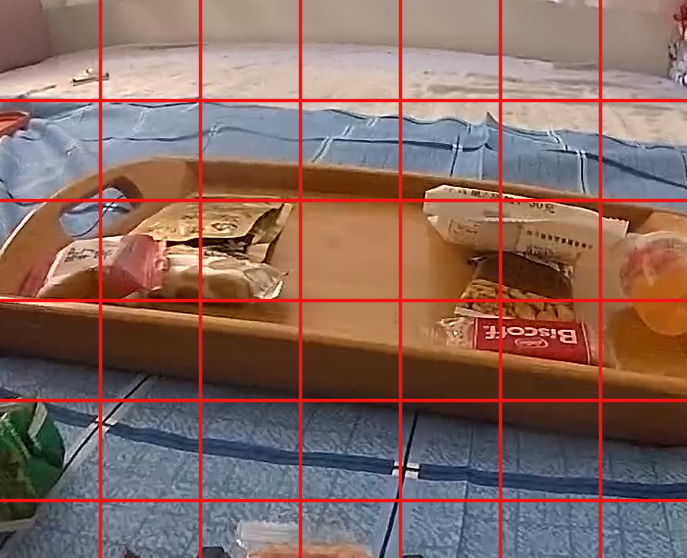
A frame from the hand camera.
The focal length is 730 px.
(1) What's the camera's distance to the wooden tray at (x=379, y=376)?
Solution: about 261 mm
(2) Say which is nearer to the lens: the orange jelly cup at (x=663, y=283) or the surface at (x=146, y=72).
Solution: the orange jelly cup at (x=663, y=283)
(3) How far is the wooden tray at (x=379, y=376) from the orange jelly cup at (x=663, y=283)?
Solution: about 146 mm
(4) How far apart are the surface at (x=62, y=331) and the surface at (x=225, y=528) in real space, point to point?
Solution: about 128 mm
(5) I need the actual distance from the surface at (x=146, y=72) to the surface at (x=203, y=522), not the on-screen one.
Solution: about 1160 mm
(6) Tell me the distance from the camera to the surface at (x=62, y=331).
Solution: about 285 mm
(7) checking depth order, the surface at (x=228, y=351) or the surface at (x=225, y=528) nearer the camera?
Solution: the surface at (x=225, y=528)
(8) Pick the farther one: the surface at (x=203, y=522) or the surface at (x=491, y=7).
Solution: the surface at (x=491, y=7)
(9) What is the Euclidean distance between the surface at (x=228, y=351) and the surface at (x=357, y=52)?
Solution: about 1333 mm
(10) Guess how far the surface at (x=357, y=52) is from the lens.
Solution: about 1502 mm
